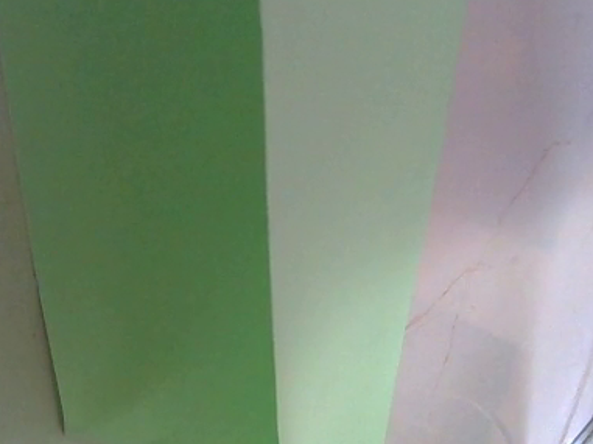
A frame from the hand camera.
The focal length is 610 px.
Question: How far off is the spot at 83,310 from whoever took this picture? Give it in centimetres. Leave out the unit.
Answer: 8.4

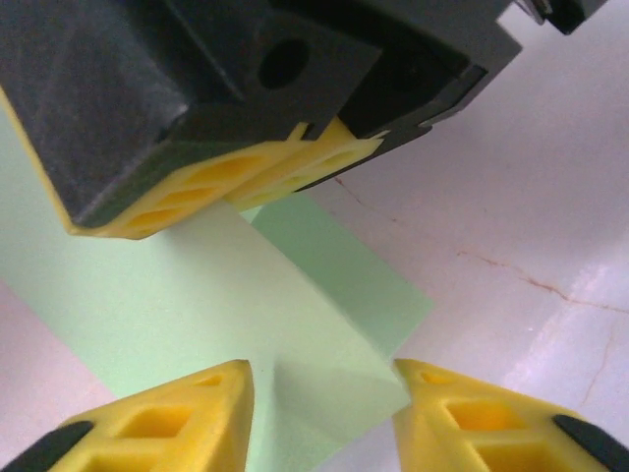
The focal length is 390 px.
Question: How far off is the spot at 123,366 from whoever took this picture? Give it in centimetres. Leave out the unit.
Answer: 13.4

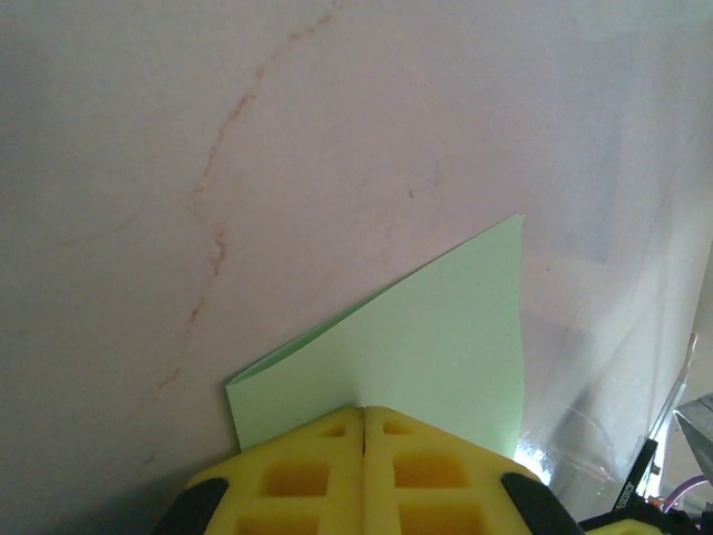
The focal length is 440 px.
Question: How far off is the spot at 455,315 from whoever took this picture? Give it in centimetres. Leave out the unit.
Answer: 11.5

